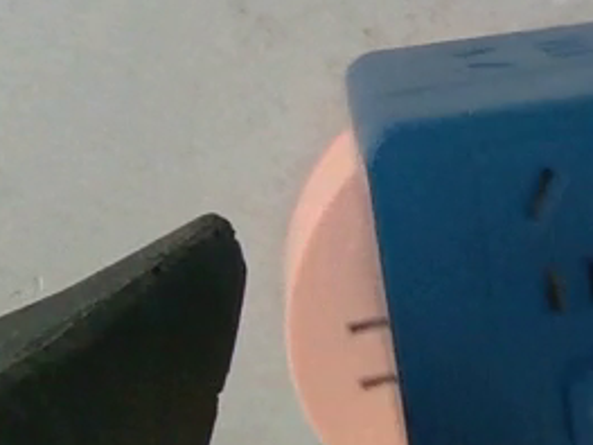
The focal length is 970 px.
- closest between the surface at <276, 181> and the surface at <472, 437>: The surface at <472, 437>.
- the surface at <508, 138> depth value: 12.4 centimetres.
- the surface at <206, 229> range from camera: 14.7 centimetres.
- farther one between the surface at <377, 123> and the surface at <154, 30>: The surface at <154, 30>.
- distance the surface at <524, 116> to the surface at <154, 30>: 10.6 centimetres.
